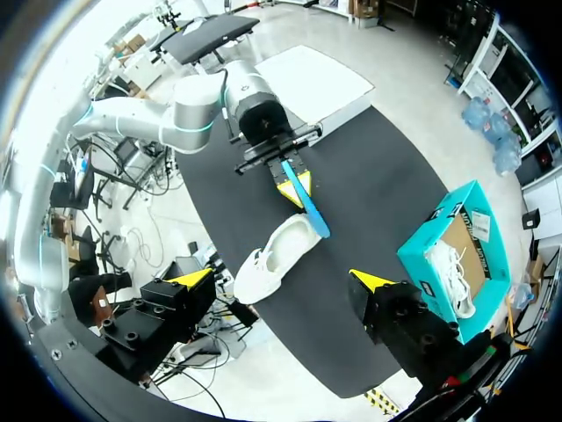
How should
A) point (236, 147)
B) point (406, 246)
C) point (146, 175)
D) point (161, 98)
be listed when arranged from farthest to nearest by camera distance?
point (161, 98), point (146, 175), point (236, 147), point (406, 246)

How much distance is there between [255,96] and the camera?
0.22 m

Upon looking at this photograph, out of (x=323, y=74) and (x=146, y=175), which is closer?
(x=323, y=74)

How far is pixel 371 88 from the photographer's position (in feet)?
1.47

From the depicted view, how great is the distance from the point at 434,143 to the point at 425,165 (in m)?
1.25

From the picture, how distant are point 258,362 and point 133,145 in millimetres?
2191

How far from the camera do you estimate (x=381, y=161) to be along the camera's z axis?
1.627 ft

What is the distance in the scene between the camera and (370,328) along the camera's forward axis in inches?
2.91

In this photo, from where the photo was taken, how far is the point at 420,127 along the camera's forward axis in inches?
49.21

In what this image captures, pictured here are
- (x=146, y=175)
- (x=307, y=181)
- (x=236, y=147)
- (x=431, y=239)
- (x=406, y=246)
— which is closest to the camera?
(x=307, y=181)

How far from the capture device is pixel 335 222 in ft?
1.59

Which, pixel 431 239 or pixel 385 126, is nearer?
pixel 431 239

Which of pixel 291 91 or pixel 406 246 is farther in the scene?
pixel 291 91

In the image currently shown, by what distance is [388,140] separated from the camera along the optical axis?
1.655 feet

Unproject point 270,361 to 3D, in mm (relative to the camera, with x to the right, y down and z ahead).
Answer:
(-93, 1159, 1039)

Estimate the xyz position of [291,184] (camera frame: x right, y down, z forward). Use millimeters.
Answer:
(12, -31, 251)

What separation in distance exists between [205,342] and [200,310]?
3.962 feet

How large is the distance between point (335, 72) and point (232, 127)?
0.41 m

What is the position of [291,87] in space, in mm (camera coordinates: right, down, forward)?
(29, -369, 488)

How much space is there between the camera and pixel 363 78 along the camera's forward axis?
459 mm

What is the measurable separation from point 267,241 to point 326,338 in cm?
33.6

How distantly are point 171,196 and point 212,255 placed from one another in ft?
2.56

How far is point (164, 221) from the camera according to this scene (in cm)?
146.4
